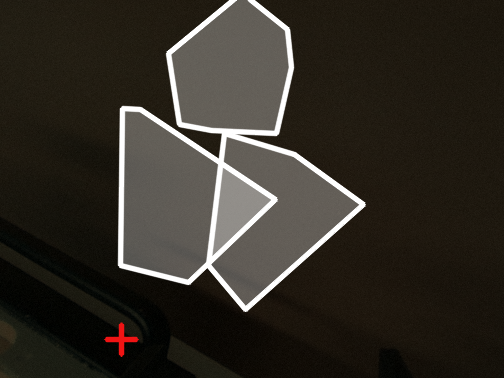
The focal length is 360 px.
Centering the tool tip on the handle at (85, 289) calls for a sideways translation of 9.7 cm to the left.
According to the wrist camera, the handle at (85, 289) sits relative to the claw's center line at 2.5 cm up.
